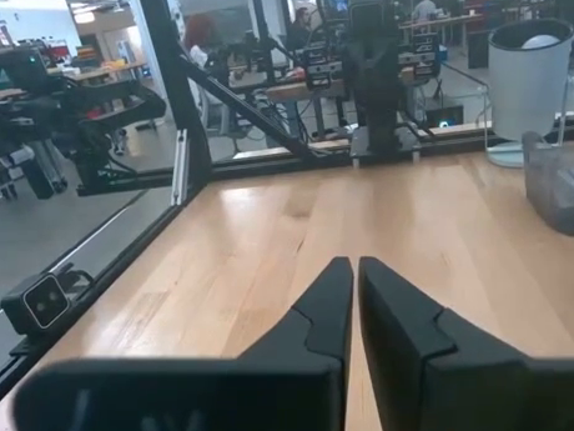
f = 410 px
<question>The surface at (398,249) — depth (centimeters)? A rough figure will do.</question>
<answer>approx. 47 centimeters</answer>
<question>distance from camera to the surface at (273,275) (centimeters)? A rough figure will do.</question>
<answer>approx. 46 centimeters</answer>
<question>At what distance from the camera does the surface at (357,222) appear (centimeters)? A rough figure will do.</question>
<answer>approx. 55 centimeters</answer>
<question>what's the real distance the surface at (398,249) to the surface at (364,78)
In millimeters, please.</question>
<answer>approx. 248 millimeters</answer>
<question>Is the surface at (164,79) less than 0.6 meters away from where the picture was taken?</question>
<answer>no</answer>
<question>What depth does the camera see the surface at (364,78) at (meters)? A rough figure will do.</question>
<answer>approx. 0.56 meters</answer>
